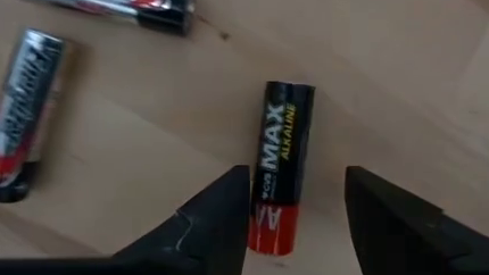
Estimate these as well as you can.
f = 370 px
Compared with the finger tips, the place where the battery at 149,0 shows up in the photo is higher.
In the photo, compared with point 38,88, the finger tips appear lower.
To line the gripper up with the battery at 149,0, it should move 0.04 m to the left and 0.05 m up.
